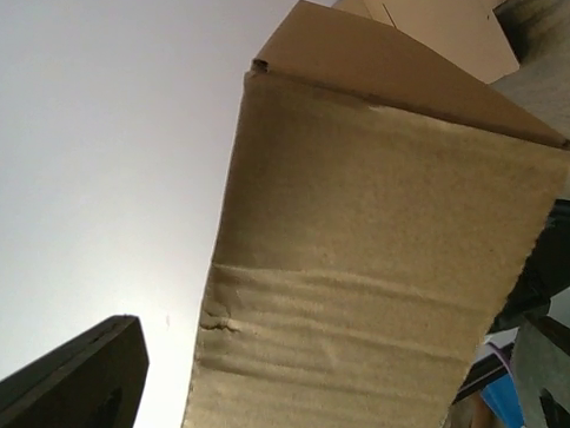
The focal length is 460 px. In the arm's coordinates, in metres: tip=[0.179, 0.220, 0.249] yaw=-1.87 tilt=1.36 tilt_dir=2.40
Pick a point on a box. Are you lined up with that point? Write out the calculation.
Box: pixel (391, 188)
Where the gripper would land, going straight down: (330, 341)
Gap right in the image ≈ -0.023 m (measured parallel to the ground, though from here the point appears right of the landing spot)
Gap up in the image ≈ 0.024 m
Image right, in the arm's axes = (cos(yaw), sin(yaw)) = (cos(-1.87), sin(-1.87)) = (-0.295, -0.956)
Image up, in the arm's axes = (-sin(yaw), cos(yaw)) = (0.956, -0.295)
Move = gap right × image right + gap up × image up = -0.023 × (-0.295, -0.956) + 0.024 × (0.956, -0.295) = (0.030, 0.015) m
New position = tip + move = (0.179, 0.220) + (0.030, 0.015) = (0.209, 0.235) m
Distance to move = √(0.030² + 0.015²) = 0.034 m
Lined up (within 0.02 m)? 0.034 ≥ 0.02, so no
